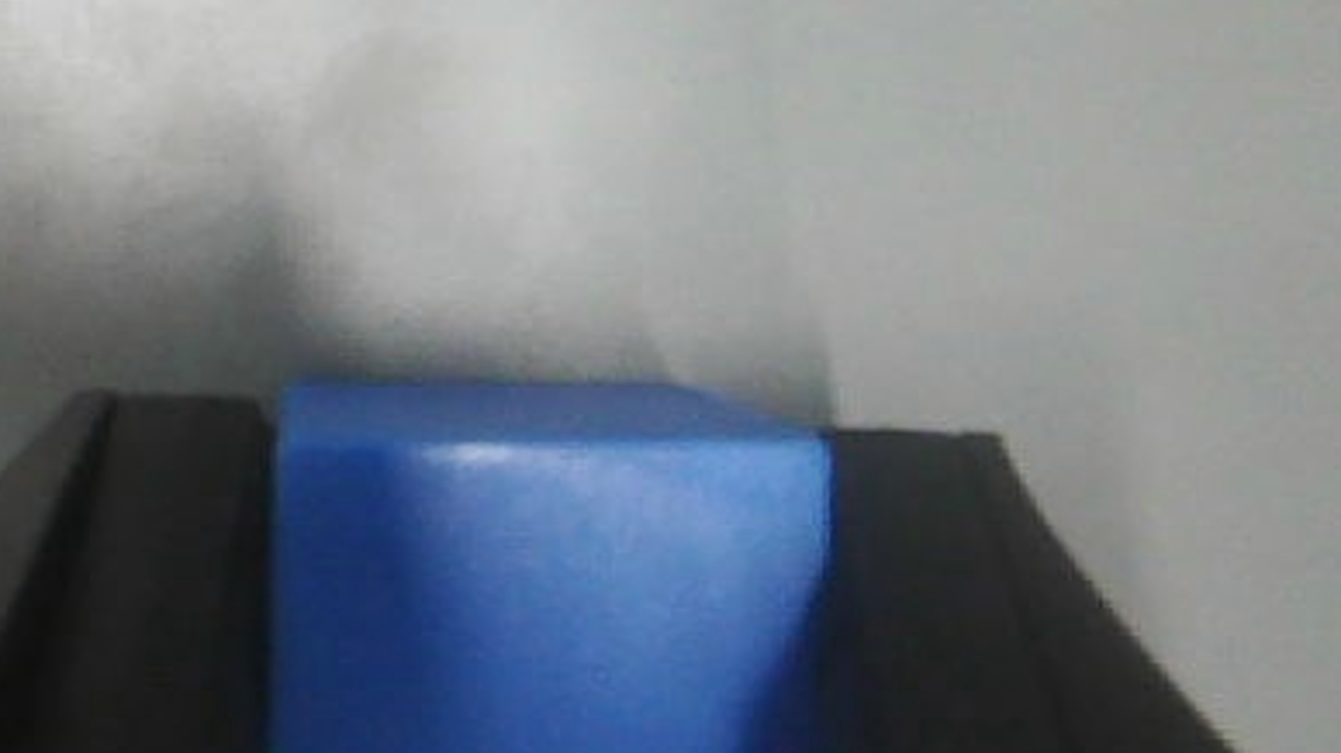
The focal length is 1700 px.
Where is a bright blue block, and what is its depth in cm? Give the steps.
Location: (544, 592)
Endpoints: (273, 694), (809, 708)
Size in the image = √((809 - 273)² + (708 - 694)²) = 536 px
True size ≈ 3.2 cm
Distance from the camera = focal length × true size / size in the image = 1700 × 3.2 / 536 = 10.1 cm
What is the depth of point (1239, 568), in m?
0.16
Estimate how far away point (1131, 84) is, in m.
0.16
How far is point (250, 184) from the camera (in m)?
0.14
